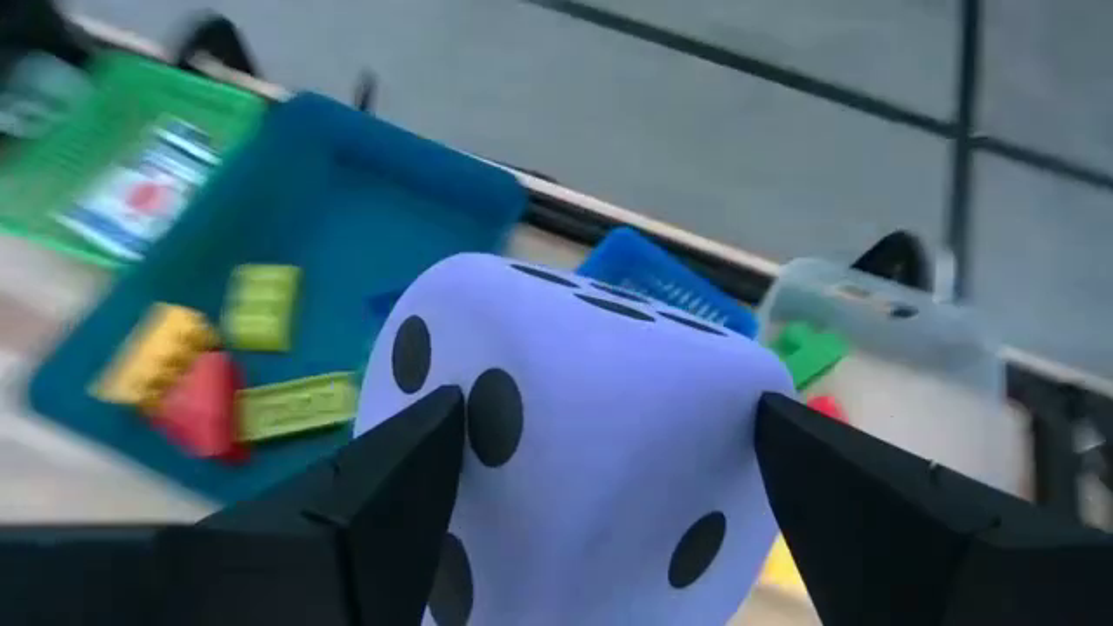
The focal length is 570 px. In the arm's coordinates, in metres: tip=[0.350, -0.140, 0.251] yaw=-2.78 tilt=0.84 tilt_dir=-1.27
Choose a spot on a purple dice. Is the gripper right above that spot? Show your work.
Purple dice: pixel (613, 529)
Where the gripper would land: (612, 411)
Gap right in the image ≈ -0.002 m
Gap up in the image ≈ -0.023 m
Image right, in the arm's axes = (cos(yaw), sin(yaw)) = (cos(-2.78), sin(-2.78)) = (-0.935, -0.354)
Image up, in the arm's axes = (-sin(yaw), cos(yaw)) = (0.354, -0.935)
Move = gap right * image right + gap up * image up = -0.002 * (-0.935, -0.354) + (-0.023) * (0.354, -0.935) = (-0.006, 0.022) m
Target = tip + move = (0.350, -0.140) + (-0.006, 0.022) = (0.344, -0.118) m
Distance to move = sqrt((-0.006)^2 + 0.022^2) = 0.023 m
Lined up (within 0.02 m)? 0.023 >= 0.02, so no
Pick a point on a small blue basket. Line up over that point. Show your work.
Small blue basket: pixel (628, 261)
Where the gripper would land: (612, 411)
Gap right in the image ≈ 0.052 m
Gap up in the image ≈ 0.174 m
Image right, in the arm's axes = (cos(yaw), sin(yaw)) = (cos(-2.78), sin(-2.78)) = (-0.935, -0.354)
Image up, in the arm's axes = (-sin(yaw), cos(yaw)) = (0.354, -0.935)
Move = gap right * image right + gap up * image up = 0.052 * (-0.935, -0.354) + 0.174 * (0.354, -0.935) = (0.013, -0.181) m
Target = tip + move = (0.350, -0.140) + (0.013, -0.181) = (0.363, -0.321) m
Distance to move = sqrt(0.013^2 + (-0.181)^2) = 0.181 m
Lined up to begin with (within 0.02 m)? 0.181 >= 0.02, so no
